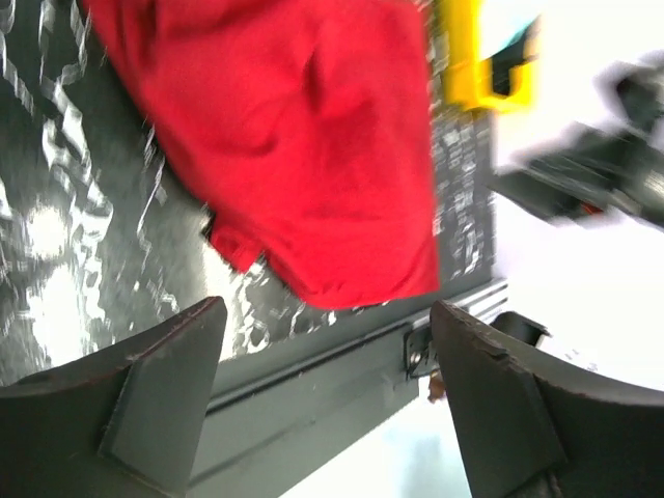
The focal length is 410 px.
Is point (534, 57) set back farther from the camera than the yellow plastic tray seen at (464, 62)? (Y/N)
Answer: Y
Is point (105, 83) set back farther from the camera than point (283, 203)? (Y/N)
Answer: N
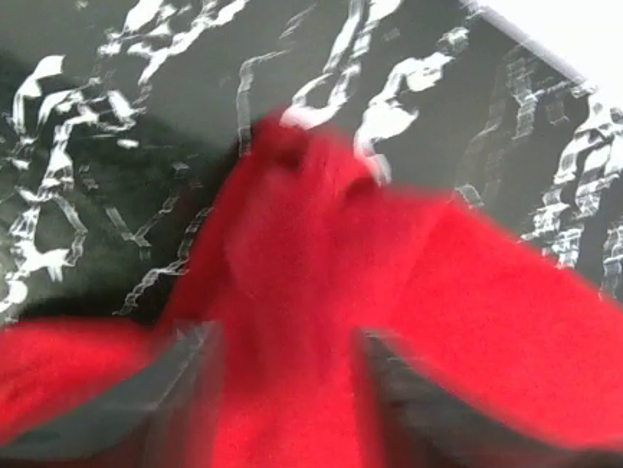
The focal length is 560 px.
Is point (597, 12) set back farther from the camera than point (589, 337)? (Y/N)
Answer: N
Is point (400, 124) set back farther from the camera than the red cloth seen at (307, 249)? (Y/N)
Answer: Y
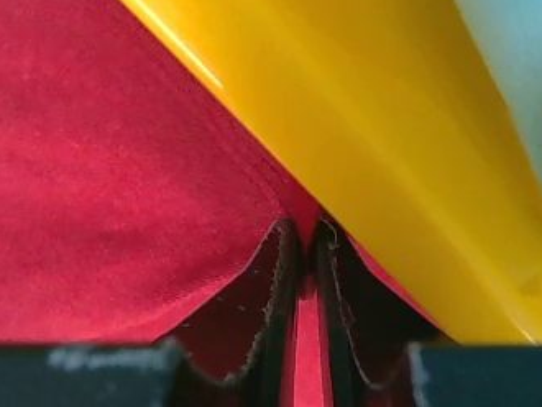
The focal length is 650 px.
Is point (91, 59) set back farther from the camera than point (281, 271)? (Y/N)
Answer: Y
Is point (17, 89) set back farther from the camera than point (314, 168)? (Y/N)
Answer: Y
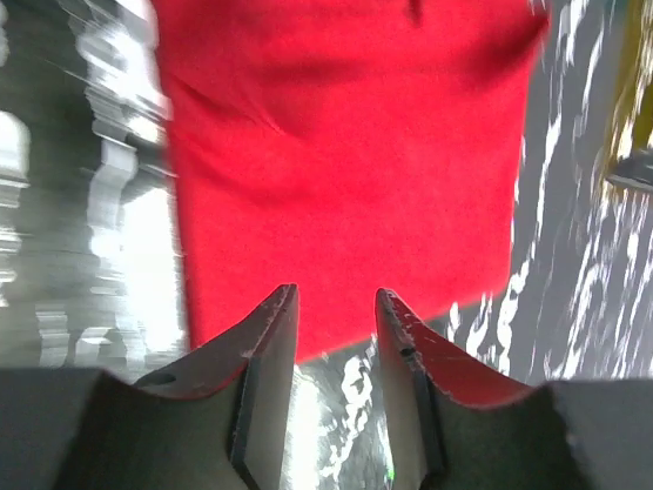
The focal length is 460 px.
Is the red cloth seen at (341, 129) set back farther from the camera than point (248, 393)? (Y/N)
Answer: Y
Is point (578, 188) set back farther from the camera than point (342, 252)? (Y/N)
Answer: Y
